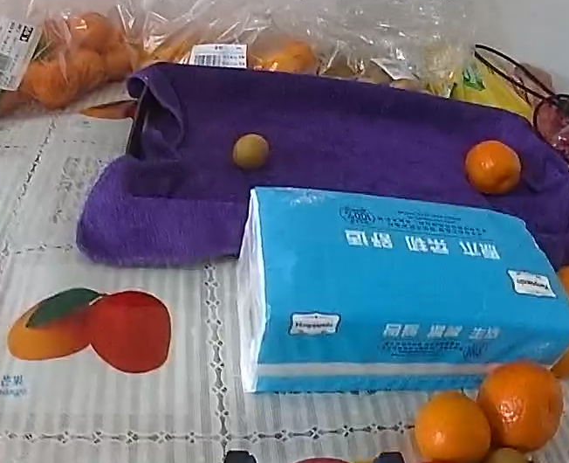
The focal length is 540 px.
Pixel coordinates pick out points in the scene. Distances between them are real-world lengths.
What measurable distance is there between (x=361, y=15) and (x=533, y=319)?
0.35 meters

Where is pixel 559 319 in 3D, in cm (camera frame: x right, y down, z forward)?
(12.9, 3.7, 22.6)

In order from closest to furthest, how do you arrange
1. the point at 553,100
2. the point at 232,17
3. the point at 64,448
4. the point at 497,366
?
1. the point at 64,448
2. the point at 497,366
3. the point at 232,17
4. the point at 553,100

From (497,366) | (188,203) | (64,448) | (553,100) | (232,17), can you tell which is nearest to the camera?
(64,448)

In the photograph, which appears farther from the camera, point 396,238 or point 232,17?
point 232,17

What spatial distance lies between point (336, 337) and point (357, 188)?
0.19m

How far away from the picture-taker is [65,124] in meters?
0.40

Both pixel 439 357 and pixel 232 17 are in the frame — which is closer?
pixel 439 357

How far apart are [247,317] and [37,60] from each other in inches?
12.58

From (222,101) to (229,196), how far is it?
0.13 m

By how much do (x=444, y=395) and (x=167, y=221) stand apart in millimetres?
160

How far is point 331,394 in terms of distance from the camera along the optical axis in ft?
0.79

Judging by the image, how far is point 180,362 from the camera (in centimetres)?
24.2

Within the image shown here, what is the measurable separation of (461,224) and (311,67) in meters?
0.26

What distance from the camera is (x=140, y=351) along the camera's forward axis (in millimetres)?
242

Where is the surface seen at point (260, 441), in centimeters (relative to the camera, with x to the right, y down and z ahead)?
(-1.1, 8.8, 21.5)

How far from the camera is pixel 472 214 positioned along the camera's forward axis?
0.27 meters

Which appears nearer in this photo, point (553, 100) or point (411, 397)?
point (411, 397)

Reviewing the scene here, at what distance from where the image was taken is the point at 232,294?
281 millimetres

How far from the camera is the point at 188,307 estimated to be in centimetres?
26.9

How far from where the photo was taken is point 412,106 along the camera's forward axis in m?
0.47

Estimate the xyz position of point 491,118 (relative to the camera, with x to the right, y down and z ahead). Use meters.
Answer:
(0.192, -0.113, 0.477)

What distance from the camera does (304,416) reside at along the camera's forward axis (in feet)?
0.75
